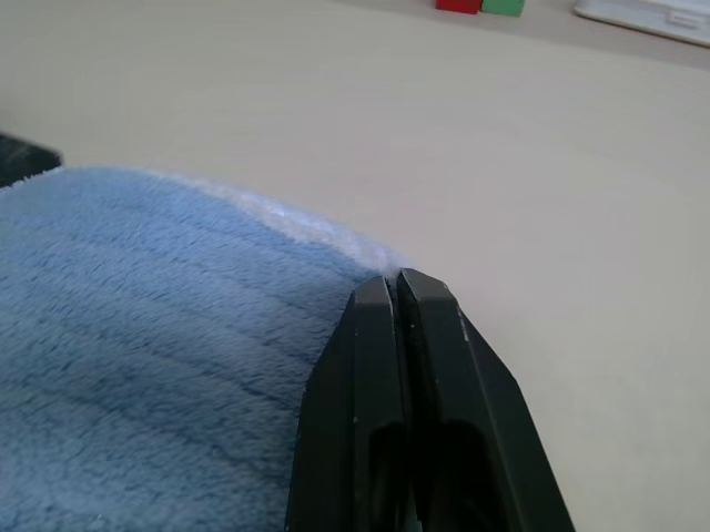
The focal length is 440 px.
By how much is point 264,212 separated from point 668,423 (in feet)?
0.352

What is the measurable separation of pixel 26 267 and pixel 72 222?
0.015 meters

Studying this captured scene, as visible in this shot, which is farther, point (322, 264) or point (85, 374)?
point (322, 264)

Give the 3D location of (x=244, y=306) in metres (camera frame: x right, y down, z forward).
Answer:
(-0.022, 0.008, 0.089)

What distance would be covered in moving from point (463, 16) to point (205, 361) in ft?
1.277

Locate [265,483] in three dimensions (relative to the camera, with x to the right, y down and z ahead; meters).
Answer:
(-0.013, 0.033, 0.066)

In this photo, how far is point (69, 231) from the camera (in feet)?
0.310

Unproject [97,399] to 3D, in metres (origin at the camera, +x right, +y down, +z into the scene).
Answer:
(-0.041, 0.022, 0.071)

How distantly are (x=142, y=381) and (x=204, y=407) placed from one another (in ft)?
0.039

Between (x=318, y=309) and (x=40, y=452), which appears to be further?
(x=318, y=309)

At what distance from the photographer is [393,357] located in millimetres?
65

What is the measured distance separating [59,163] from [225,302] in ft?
0.273

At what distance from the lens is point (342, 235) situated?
106 mm

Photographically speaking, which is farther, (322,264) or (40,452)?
(322,264)

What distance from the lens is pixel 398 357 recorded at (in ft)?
0.234

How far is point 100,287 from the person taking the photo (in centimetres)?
8.6

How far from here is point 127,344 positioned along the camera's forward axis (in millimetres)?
78

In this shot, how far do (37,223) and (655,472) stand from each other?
14.3cm

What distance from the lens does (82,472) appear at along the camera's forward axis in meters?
0.064

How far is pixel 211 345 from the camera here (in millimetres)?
81

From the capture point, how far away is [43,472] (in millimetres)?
63
